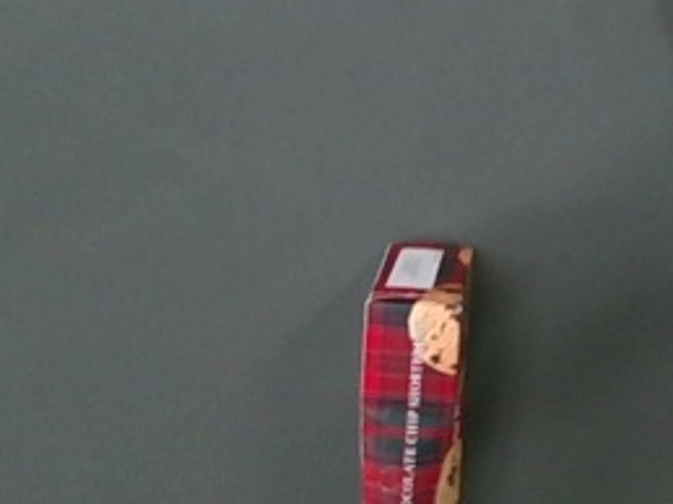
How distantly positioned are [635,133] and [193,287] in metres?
0.236

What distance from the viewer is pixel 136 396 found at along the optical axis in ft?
1.816

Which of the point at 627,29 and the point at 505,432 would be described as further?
the point at 505,432

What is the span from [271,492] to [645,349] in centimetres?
21.4

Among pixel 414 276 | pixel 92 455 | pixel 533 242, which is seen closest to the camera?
pixel 414 276

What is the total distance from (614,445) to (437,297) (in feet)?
0.552

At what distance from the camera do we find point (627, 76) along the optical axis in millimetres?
479

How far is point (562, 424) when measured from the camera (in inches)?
21.03

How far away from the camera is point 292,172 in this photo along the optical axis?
0.512 meters

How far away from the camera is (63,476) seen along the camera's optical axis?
57.0 cm

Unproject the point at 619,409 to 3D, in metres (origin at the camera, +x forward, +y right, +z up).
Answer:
(0.528, 0.151, -0.085)

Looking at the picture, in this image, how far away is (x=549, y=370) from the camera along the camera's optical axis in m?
0.526

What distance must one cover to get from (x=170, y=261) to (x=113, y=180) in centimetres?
4.8

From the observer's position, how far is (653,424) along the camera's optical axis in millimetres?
528

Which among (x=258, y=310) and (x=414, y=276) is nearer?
(x=414, y=276)

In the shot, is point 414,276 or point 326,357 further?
point 326,357

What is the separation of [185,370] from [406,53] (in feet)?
0.657

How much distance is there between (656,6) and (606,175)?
0.285 ft

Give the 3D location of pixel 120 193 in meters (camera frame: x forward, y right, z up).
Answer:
(0.525, -0.104, 0.029)

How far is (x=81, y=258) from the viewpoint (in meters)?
0.537

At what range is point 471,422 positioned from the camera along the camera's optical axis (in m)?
0.539

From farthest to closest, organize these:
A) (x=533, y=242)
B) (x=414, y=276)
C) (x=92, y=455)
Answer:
(x=92, y=455) → (x=533, y=242) → (x=414, y=276)

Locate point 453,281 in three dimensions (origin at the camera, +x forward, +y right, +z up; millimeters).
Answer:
(453, 53, -13)
